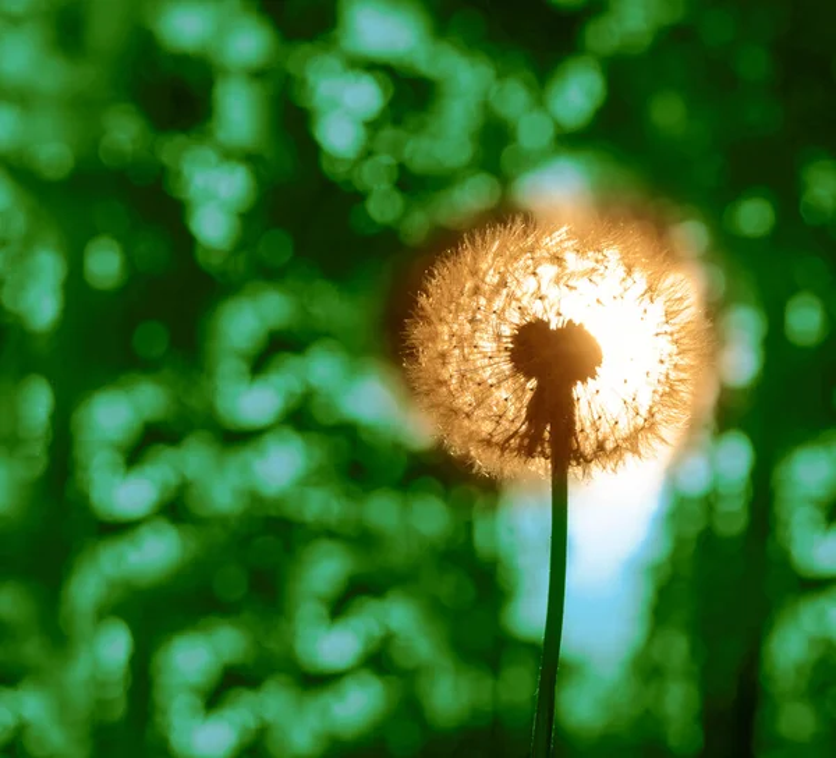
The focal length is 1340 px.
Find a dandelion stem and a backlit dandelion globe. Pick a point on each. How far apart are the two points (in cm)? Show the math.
Dandelion stem: at (553, 583), depth ≈ 19.9 cm
Backlit dandelion globe: at (556, 340), depth ≈ 19.5 cm
Gap in the image plane ≈ 3.6 cm
Depth gap = 19.9 − 19.5 = 0.4 cm
Straight-line distance = √(gap in the image plane² + depth gap²) = √(3.6² + 0.4²) = 3.6 cm
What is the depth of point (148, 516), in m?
0.22
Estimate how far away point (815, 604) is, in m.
0.24
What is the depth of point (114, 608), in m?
0.21
